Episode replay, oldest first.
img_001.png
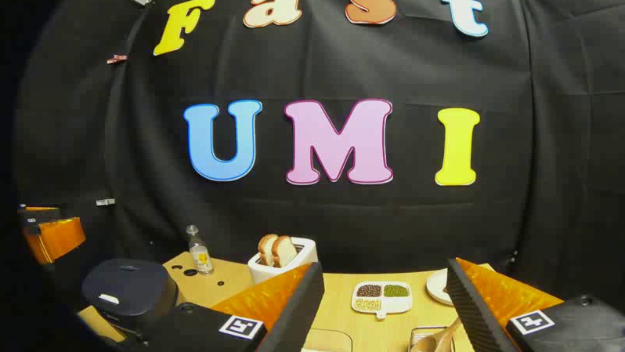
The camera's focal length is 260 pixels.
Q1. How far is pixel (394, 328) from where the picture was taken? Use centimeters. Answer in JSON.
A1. {"value_cm": 46.6}

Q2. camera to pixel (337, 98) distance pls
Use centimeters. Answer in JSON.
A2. {"value_cm": 80.5}

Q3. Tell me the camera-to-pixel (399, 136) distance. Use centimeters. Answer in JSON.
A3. {"value_cm": 79.8}

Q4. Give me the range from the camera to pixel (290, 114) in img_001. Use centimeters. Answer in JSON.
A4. {"value_cm": 82.3}

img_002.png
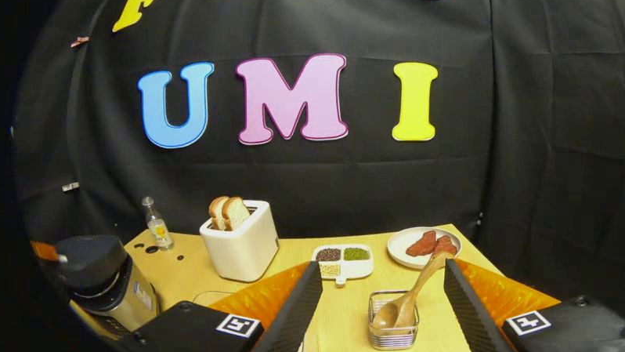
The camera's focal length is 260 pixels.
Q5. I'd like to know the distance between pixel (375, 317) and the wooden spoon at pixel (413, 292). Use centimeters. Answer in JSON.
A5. {"value_cm": 8.0}

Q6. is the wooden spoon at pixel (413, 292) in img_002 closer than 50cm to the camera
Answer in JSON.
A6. {"value": true}

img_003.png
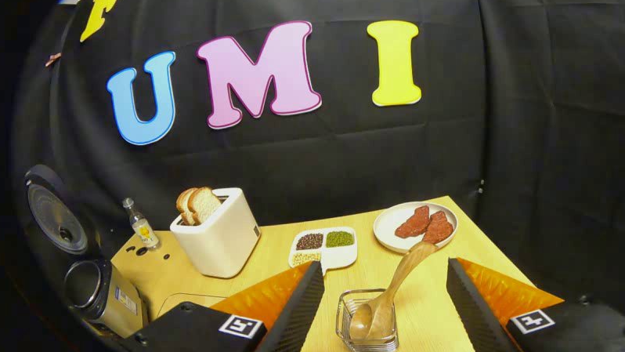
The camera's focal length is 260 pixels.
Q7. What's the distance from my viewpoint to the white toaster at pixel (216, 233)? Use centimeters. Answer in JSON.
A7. {"value_cm": 49.7}

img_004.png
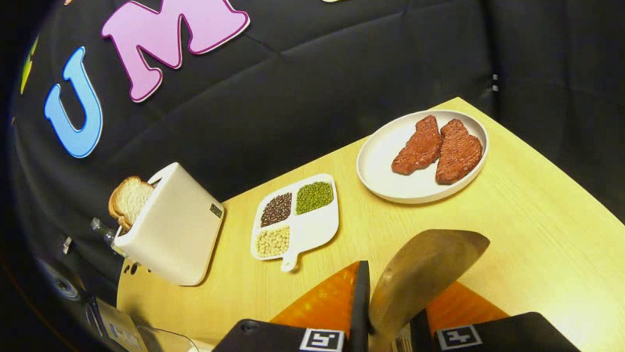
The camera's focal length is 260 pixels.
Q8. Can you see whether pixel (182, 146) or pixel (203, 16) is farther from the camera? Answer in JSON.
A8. {"value": "pixel (182, 146)"}

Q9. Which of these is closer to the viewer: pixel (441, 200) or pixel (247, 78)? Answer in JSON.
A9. {"value": "pixel (441, 200)"}

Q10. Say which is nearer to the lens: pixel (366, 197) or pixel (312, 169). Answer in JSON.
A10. {"value": "pixel (366, 197)"}

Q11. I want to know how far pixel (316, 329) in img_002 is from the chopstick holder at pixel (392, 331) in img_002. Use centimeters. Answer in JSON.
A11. {"value_cm": 16.8}

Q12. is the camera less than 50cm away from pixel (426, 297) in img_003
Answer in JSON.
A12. {"value": true}

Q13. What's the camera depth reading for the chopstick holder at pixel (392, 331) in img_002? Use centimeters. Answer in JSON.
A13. {"value_cm": 29.5}

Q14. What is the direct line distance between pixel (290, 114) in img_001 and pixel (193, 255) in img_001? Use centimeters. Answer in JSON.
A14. {"value_cm": 63.0}

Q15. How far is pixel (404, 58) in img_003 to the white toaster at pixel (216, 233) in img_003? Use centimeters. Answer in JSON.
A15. {"value_cm": 75.8}

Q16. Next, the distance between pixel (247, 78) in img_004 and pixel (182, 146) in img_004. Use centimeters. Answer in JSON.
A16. {"value_cm": 25.5}

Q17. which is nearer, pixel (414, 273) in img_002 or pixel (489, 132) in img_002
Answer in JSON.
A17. {"value": "pixel (414, 273) in img_002"}

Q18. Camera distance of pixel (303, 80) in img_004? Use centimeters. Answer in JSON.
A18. {"value_cm": 52.6}

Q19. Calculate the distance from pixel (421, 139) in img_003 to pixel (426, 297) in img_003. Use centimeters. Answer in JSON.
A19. {"value_cm": 59.0}

